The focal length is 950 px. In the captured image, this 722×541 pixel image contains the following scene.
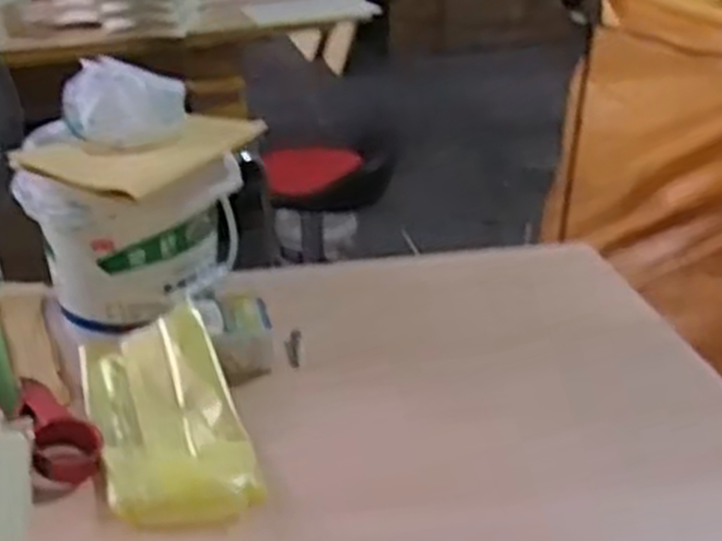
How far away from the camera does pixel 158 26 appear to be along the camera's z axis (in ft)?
8.421

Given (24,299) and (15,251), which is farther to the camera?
(15,251)

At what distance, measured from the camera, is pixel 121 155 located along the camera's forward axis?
1134 millimetres

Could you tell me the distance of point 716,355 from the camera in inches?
79.58

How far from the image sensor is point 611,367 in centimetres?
118.5

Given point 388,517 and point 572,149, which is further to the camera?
point 572,149

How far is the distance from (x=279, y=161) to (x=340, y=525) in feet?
4.906

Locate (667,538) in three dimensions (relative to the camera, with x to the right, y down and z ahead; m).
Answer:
(0.311, 0.283, 1.047)

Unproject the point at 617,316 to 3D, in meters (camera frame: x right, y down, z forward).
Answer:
(0.312, 0.062, 1.274)

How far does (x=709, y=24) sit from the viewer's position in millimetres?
1892

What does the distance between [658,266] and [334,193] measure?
2.453 feet

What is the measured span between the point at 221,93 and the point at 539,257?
1553 mm

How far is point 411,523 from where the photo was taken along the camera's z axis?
1.124m

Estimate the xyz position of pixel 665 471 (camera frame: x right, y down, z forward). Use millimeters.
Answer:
(317, 218, 1080)

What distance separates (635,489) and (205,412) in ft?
1.557

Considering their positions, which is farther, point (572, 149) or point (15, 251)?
point (572, 149)

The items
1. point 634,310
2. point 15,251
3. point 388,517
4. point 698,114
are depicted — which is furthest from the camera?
point 698,114

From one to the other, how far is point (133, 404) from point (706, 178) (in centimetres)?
124.0

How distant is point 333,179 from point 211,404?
4.305 ft

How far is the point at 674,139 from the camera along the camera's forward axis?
1939mm

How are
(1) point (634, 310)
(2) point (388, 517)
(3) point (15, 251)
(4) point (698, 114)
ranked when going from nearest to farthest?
(2) point (388, 517)
(1) point (634, 310)
(3) point (15, 251)
(4) point (698, 114)

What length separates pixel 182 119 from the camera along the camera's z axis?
3.835 ft

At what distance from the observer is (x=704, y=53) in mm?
1891
